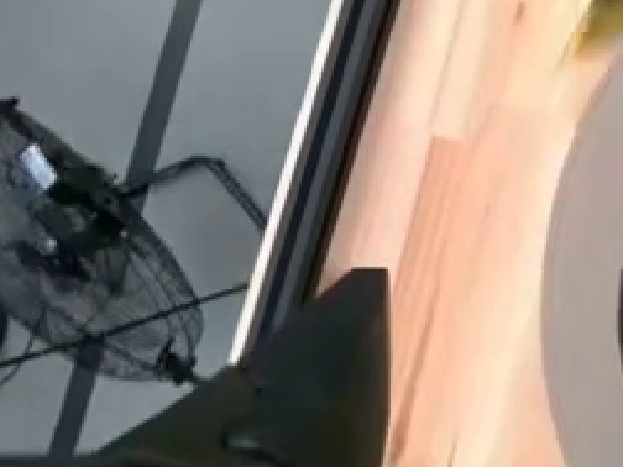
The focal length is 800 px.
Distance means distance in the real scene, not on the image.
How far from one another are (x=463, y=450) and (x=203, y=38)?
138.1 cm

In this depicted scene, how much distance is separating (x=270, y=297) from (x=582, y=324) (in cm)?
15.0

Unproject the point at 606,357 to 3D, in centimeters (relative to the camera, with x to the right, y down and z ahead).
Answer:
(12.0, 5.1, 31.6)

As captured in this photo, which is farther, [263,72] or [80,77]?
[80,77]

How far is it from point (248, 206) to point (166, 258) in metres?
0.20

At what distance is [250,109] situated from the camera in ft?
5.04

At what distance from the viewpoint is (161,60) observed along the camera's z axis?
1.67m

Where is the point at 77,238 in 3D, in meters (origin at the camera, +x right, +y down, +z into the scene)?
(-0.334, 0.004, 1.237)

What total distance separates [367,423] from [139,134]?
1657 mm

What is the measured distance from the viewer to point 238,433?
66mm

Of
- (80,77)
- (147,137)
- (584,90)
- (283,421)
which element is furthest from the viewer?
(80,77)

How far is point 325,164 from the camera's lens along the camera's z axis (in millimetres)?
386

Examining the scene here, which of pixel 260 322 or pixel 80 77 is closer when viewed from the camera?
pixel 260 322

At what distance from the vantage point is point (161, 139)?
1657mm

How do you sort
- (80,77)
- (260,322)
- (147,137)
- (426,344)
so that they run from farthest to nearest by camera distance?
1. (80,77)
2. (147,137)
3. (260,322)
4. (426,344)

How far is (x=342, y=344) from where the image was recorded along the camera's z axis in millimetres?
82

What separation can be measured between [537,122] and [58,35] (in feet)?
5.59

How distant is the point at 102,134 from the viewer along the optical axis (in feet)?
5.76

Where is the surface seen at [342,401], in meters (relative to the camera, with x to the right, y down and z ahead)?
(0.003, 0.016, 0.078)

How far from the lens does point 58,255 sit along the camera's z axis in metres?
1.22

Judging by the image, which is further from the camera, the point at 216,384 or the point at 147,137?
the point at 147,137

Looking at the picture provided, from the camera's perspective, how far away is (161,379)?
48.15 inches

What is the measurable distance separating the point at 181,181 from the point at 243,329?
4.026ft
